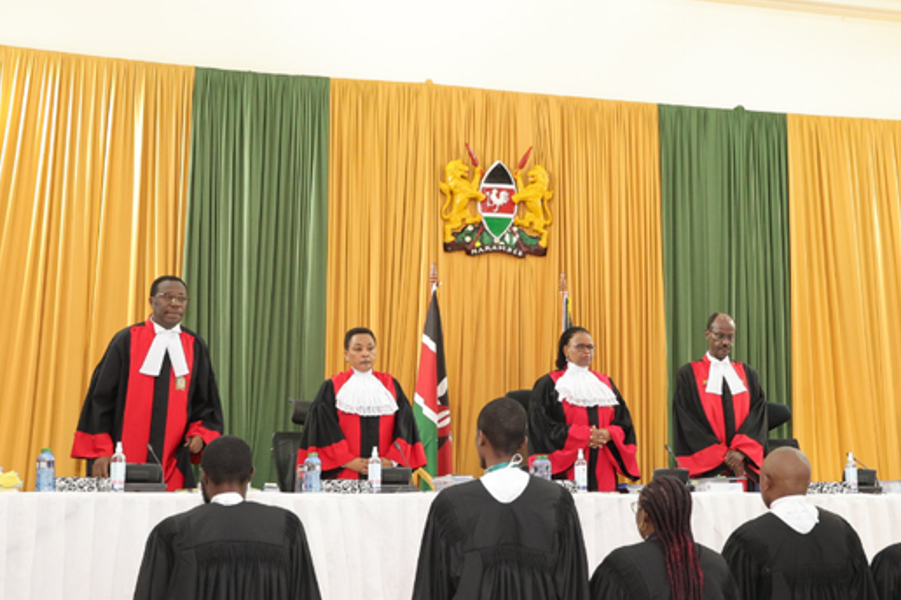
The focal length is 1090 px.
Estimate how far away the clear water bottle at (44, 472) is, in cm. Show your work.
Opposite edges: (46, 447), (44, 491)
Actual span ≈ 22.9 cm
Span in pixels = √((46 − 44)² + (491 − 447)²) = 44 px
Depth = focal length × actual span / span in pixels = 1090 × 22.9 / 44 = 567.3 cm
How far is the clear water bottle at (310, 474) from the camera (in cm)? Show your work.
Opposite edges: (310, 452), (313, 492)
Actual span ≈ 22.7 cm
Span in pixels = √((313 − 310)² + (492 − 452)²) = 40 px
Depth = focal length × actual span / span in pixels = 1090 × 22.7 / 40 = 618.6 cm
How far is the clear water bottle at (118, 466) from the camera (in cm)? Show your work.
Opposite edges: (117, 442), (117, 491)
Actual span ≈ 25.6 cm
Span in pixels = 491 − 442 = 49 px
Depth = focal length × actual span / span in pixels = 1090 × 25.6 / 49 = 569.5 cm
